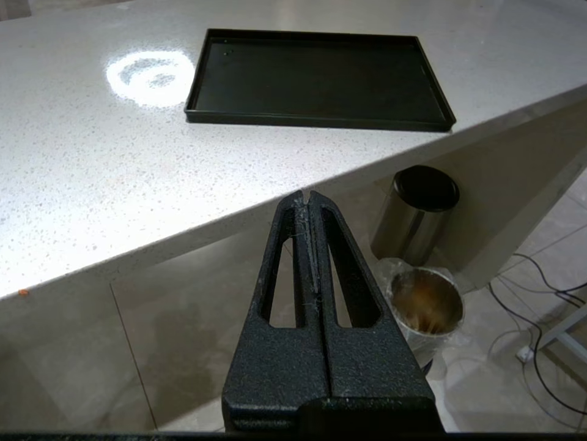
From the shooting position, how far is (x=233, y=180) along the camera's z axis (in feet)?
1.497

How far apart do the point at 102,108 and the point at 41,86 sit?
0.372 ft

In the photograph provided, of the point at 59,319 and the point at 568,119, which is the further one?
the point at 59,319

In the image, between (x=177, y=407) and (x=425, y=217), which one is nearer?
(x=177, y=407)

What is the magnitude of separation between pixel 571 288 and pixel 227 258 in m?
1.208

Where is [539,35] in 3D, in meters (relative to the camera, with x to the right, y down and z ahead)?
(0.465, -0.351, 0.783)

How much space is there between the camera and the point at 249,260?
141.6 cm

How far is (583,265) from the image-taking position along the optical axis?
150.5 centimetres

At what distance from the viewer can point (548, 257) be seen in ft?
4.988

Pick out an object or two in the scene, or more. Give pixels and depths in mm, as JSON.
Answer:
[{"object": "trash bin", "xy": [425, 306], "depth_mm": 1143}]

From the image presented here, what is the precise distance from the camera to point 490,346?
1269 mm

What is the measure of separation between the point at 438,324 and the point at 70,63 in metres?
1.044

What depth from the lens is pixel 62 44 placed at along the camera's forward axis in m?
0.643

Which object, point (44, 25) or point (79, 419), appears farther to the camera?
point (79, 419)

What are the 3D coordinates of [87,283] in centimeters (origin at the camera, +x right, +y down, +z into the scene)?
(-20.2, 6.2, 38.1)

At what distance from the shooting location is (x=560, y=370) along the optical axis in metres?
1.234

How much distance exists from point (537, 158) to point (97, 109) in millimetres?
1040

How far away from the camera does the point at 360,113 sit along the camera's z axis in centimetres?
56.0
